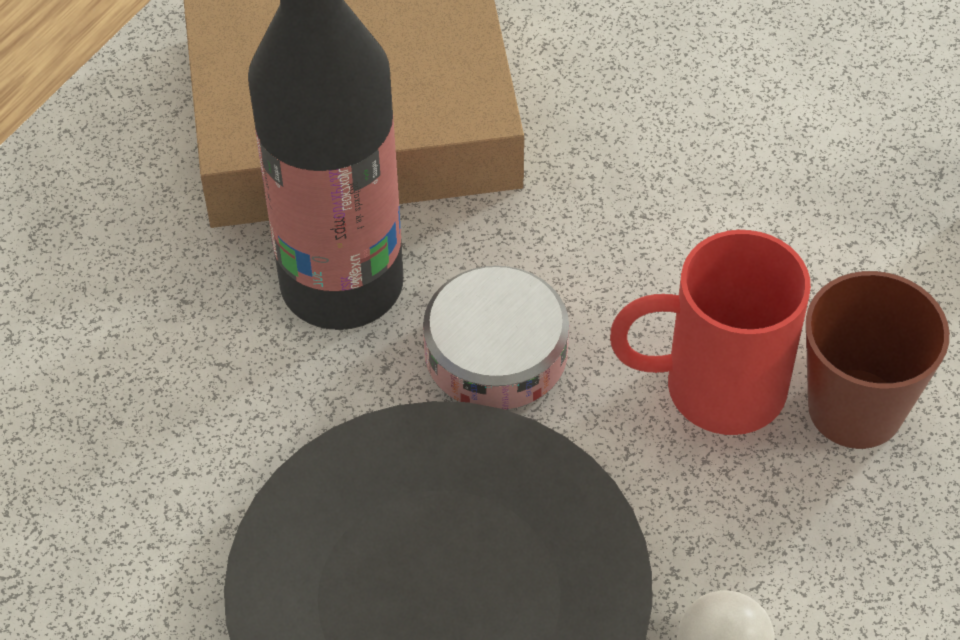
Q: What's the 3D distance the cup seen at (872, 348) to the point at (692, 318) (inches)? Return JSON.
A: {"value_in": 5.3}
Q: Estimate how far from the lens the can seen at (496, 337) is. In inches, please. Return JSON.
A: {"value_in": 45.1}
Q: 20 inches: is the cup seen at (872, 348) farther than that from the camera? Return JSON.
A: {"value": true}
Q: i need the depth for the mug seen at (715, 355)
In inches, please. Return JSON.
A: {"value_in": 42.8}
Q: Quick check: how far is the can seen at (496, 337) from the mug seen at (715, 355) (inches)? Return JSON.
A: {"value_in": 5.2}
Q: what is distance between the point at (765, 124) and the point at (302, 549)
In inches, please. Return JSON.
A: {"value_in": 16.6}
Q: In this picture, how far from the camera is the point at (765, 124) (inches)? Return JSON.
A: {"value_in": 50.5}
